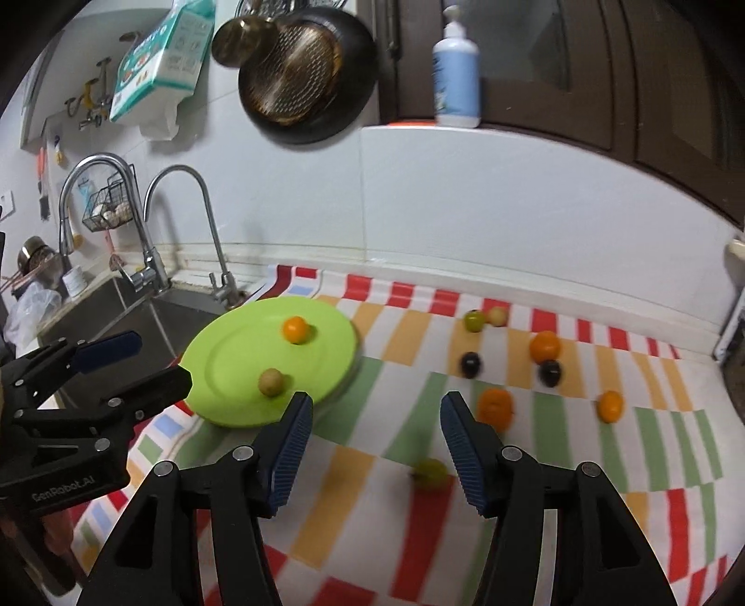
To fit around the tan round fruit at pixel [271, 381], the fingers should spread 0.028 m.
Comparing the tan round fruit at pixel [271, 381] and the green plate at pixel [219, 354], the smaller distance from the camera belongs to the tan round fruit.
